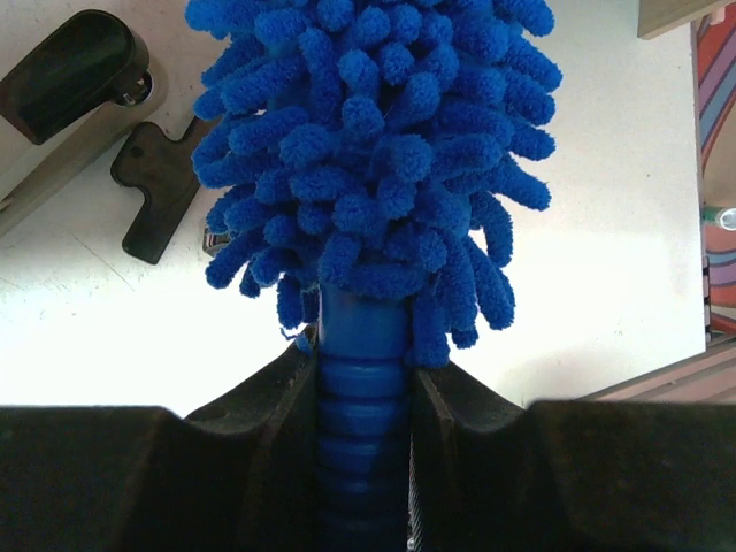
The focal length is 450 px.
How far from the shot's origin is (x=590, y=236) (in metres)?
0.36

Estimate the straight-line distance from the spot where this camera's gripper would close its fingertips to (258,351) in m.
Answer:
0.15

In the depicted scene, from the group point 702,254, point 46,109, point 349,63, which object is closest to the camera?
point 349,63

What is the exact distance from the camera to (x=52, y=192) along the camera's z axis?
0.772 feet

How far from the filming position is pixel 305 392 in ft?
0.30

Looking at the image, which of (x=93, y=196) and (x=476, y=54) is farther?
(x=93, y=196)

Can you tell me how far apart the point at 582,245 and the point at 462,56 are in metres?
0.30

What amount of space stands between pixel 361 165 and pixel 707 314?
0.48 meters

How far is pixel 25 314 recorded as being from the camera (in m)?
0.24

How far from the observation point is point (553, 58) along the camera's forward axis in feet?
1.10

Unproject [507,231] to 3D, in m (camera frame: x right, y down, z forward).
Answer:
(0.035, -0.011, 0.115)

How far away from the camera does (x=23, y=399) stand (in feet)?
0.80

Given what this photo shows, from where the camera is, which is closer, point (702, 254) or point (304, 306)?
point (304, 306)

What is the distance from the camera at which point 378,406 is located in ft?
0.35

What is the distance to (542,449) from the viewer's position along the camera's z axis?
41 mm

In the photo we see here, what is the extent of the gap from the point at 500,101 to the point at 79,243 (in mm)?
236

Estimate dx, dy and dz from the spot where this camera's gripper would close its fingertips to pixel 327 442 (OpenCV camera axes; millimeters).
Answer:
(-8, 22, -42)

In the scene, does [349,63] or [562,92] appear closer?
[349,63]

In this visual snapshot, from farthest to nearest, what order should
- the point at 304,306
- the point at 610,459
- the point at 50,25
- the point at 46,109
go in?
the point at 50,25 > the point at 46,109 > the point at 304,306 > the point at 610,459

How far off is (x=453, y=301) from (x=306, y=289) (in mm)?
39

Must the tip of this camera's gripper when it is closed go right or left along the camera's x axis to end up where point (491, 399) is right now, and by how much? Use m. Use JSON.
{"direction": "right", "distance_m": 0.025}

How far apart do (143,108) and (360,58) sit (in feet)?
0.65

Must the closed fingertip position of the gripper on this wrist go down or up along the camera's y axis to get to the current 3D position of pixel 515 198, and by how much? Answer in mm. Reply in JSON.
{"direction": "up", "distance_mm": 37}

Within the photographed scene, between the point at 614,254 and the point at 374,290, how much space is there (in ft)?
1.12

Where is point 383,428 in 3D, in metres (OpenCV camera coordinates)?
(0.004, 0.036, 0.106)

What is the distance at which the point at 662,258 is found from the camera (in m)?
0.40

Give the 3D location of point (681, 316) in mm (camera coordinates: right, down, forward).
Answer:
(288, 38, 411)
